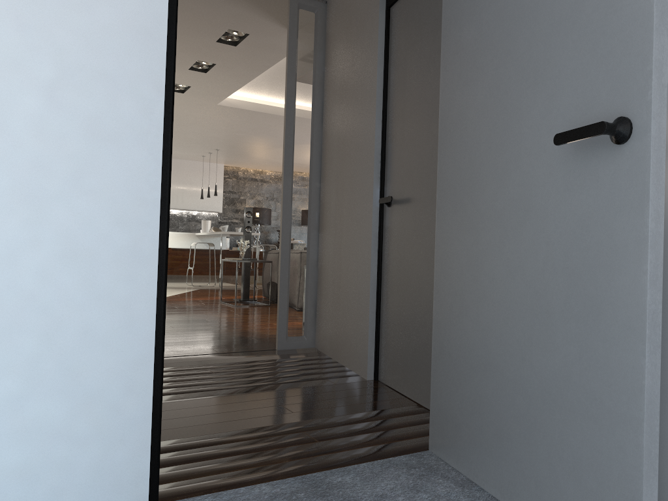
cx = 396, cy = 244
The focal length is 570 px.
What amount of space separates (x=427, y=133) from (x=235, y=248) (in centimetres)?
1005

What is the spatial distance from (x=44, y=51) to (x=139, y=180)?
1.15 feet

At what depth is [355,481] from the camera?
1.72 meters

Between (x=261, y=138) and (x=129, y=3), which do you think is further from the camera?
(x=261, y=138)

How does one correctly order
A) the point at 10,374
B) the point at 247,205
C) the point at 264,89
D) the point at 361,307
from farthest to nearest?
the point at 247,205, the point at 264,89, the point at 361,307, the point at 10,374

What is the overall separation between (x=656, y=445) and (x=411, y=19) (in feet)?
7.66

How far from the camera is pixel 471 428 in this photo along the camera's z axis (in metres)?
1.75

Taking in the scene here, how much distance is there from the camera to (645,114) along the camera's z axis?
118cm

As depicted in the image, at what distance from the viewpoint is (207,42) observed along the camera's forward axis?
5.06 meters

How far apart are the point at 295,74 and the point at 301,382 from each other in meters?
2.19

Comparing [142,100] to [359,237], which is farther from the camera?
[359,237]

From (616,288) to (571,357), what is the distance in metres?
0.22

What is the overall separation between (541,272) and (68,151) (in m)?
1.19

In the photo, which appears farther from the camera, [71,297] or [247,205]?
[247,205]

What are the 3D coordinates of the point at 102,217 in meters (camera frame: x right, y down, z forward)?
(-0.72, -0.07, 1.40)

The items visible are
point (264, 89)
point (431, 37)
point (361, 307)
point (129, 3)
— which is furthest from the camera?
point (264, 89)

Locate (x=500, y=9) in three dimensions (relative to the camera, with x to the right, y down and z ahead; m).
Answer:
(0.30, -0.69, 1.69)

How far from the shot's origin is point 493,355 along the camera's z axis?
5.44 feet

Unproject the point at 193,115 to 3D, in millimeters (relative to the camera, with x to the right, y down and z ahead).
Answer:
(-2785, -1765, 7852)

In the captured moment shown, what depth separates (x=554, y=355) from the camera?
1414 mm

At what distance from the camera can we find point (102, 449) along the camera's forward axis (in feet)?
4.58

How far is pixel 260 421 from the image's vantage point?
2.29m

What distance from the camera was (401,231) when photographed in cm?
289
